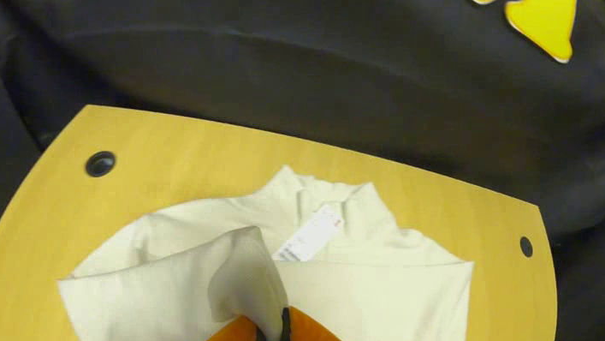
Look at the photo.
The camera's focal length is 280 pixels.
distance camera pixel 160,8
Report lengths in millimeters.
about 267 mm
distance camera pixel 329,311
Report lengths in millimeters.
about 266 mm
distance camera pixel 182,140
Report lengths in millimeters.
about 399 mm
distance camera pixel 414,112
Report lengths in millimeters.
about 380 mm
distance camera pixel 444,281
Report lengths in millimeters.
about 310 mm
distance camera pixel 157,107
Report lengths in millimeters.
about 410 mm
